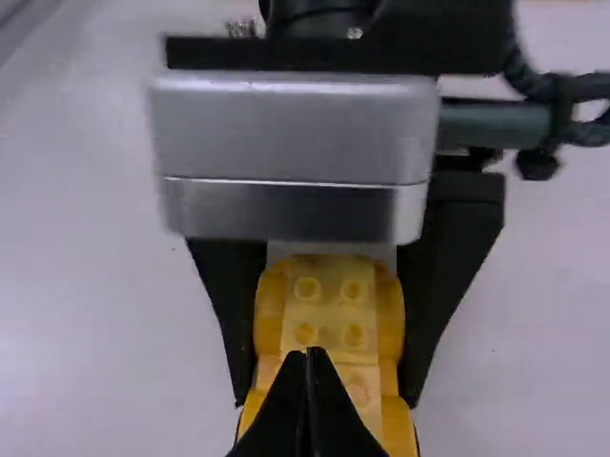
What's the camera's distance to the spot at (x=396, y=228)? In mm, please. 82mm
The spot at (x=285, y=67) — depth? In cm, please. 7.6cm
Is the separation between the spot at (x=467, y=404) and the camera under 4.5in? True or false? false
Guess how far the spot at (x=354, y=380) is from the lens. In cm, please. 11.5cm
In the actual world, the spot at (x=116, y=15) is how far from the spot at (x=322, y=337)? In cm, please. 35.5cm
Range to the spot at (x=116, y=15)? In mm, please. 331mm
